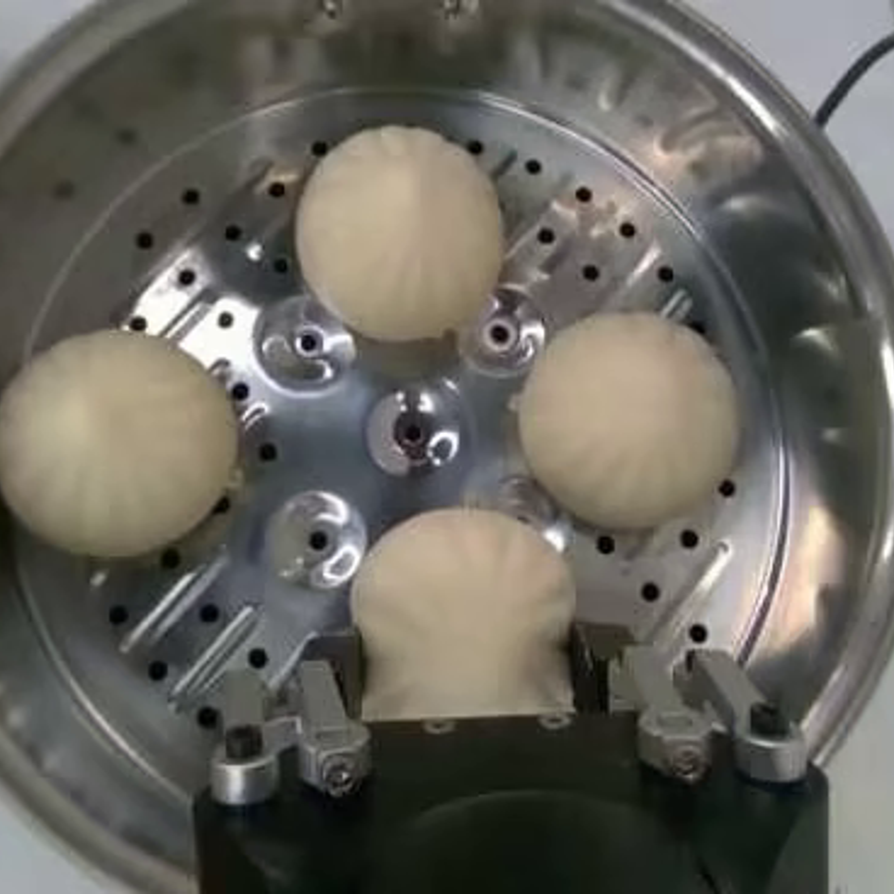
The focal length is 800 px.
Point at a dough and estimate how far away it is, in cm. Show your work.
Pixel: (402, 246)
Edges: (400, 127), (400, 341)
Span in the image = 341 - 127 = 214 px
Real span: about 7.0 cm
Distance = focal length * real span / span in the image = 800 * 7.0 / 214 = 26.2 cm
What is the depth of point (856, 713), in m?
0.228
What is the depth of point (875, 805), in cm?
42.3
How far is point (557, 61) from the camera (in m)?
0.286
